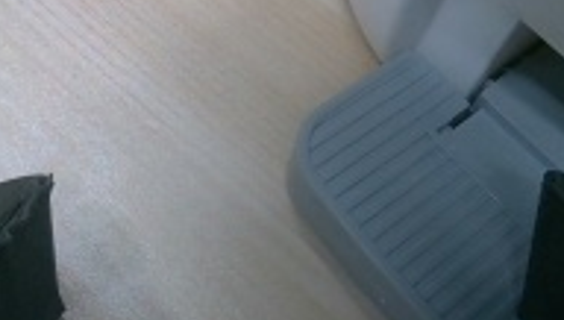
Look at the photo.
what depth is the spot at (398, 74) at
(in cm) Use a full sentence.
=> Along the camera's viewing axis, the spot at (398, 74) is 12.8 centimetres out.
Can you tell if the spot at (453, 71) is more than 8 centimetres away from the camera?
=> Yes
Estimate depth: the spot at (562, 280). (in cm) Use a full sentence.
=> The camera is separated from the spot at (562, 280) by 8.5 centimetres.
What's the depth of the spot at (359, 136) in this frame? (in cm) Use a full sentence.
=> In camera coordinates, the spot at (359, 136) has a depth of 11.9 centimetres.
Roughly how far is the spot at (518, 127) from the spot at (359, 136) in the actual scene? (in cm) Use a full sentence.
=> The spot at (359, 136) lies at a distance from the spot at (518, 127) of about 3.0 centimetres.
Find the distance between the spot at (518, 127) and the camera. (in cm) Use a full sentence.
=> Looking through the camera, the spot at (518, 127) is about 12.3 centimetres away.
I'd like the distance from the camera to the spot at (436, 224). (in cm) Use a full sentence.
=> The range from the camera to the spot at (436, 224) is 11.4 centimetres.
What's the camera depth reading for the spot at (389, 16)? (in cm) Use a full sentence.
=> The spot at (389, 16) is at a depth of 12.8 centimetres.
